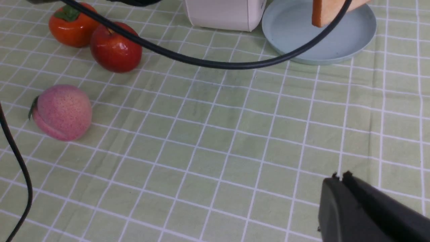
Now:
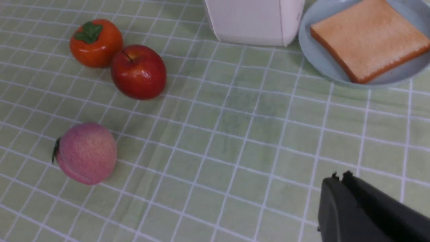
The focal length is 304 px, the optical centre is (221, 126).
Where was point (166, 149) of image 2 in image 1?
[139, 113]
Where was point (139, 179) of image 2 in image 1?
[113, 138]
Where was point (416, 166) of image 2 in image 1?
[354, 120]
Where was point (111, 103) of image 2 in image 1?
[86, 76]
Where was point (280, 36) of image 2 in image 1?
[246, 20]
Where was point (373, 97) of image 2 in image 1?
[321, 71]
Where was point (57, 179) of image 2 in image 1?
[29, 141]
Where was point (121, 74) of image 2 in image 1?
[101, 45]
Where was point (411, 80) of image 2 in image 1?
[352, 57]
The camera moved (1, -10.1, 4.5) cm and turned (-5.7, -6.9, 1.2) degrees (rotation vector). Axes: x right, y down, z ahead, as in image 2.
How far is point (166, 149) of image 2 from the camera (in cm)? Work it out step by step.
In image 1: (139, 113)
Lens distortion: small
Without the rotation = (139, 113) rotated by (5.7, 6.9, -1.2) degrees = (176, 84)
Disparity in y = 84 − 149 = -65 px
Pixels from centre = 84 − 126 = -42 px
Depth = (focal length × move down − pixels from centre × move ahead) / disparity = (304 × (-10.1) − (-42) × 4.5) / (-65) = (-3070.4 − (-189)) / (-65) = -2881.4 / (-65) = 44.3 cm
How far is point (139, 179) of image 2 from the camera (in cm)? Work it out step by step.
In image 1: (113, 138)
Lens distortion: small
Without the rotation = (113, 138) rotated by (5.7, 6.9, -1.2) degrees = (153, 110)
Disparity in y = 110 − 179 = -69 px
Pixels from centre = 110 − 126 = -16 px
Depth = (focal length × move down − pixels from centre × move ahead) / disparity = (304 × (-10.1) − (-16) × 4.5) / (-69) = (-3070.4 − (-72)) / (-69) = -2998.4 / (-69) = 43.5 cm
